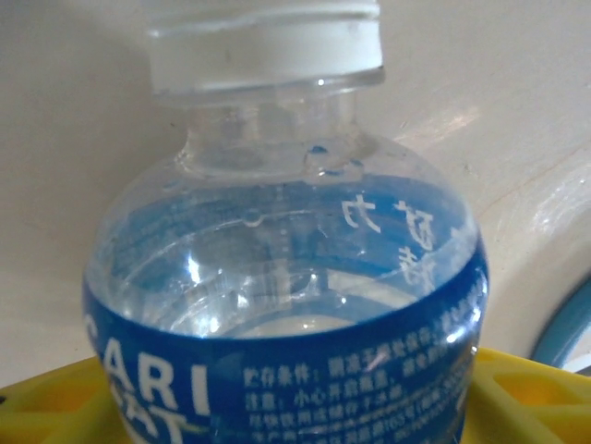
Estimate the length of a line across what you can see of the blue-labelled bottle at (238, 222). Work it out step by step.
True size ≈ 10.1 cm
Opposite edges: (102, 222), (475, 222)
Size in pixels = 475 - 102 = 373 px
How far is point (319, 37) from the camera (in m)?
0.078
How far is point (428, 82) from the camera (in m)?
0.089
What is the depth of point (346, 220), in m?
0.077
